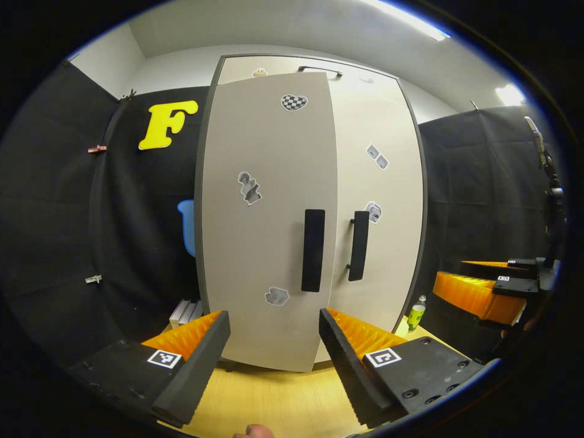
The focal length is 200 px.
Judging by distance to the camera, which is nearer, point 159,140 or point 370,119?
point 370,119

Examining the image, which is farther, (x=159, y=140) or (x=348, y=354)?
(x=159, y=140)

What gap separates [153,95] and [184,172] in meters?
0.633

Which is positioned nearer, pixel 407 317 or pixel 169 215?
pixel 407 317

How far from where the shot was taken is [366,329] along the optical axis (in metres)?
0.103

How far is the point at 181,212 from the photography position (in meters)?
0.801

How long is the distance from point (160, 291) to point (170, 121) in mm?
1002

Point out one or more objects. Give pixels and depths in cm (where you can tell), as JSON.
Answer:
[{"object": "green bottle", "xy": [415, 314], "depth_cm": 53.5}, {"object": "tall beige shoe cabinet", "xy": [274, 67]}, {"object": "wooden floor", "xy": [274, 401]}]

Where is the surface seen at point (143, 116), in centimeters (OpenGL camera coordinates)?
(-76.8, 63.4, -66.7)

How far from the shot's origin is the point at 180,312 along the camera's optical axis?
0.492 meters

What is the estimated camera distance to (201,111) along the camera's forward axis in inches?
31.38

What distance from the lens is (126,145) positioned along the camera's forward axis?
2.109 feet

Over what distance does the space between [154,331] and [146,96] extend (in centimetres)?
154.4

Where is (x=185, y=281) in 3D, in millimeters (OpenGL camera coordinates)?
(-517, -356, -811)

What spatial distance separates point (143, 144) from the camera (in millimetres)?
690

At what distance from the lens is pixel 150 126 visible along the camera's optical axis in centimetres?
69.4

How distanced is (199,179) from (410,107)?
1.729 feet

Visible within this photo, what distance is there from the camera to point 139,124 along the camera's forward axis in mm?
663
